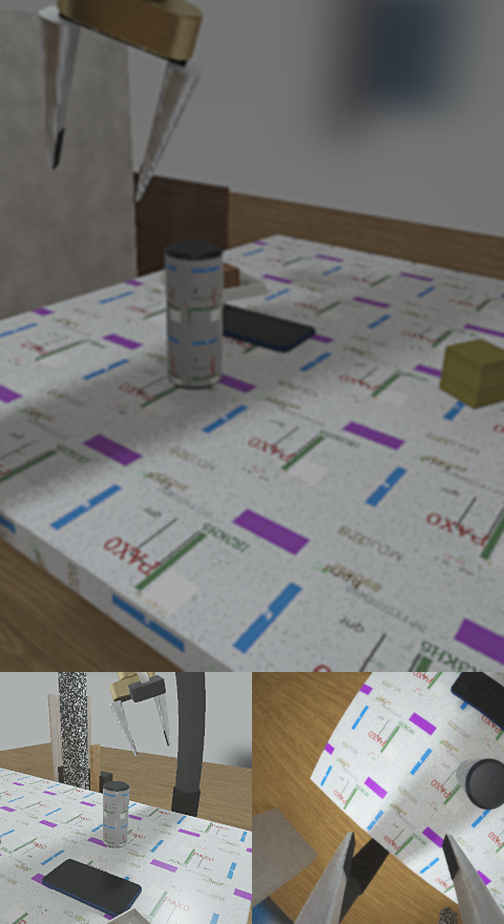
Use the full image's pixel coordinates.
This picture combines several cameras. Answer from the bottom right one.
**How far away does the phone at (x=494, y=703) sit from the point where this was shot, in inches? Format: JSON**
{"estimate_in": 7.9}

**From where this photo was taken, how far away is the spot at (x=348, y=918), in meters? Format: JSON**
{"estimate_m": 1.803}

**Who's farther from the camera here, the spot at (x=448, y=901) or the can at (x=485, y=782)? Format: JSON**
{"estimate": "spot at (x=448, y=901)"}

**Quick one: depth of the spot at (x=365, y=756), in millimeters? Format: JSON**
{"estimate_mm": 324}

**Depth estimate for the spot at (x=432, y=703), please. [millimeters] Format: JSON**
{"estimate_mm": 251}

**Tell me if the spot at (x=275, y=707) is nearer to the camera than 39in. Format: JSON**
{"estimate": false}

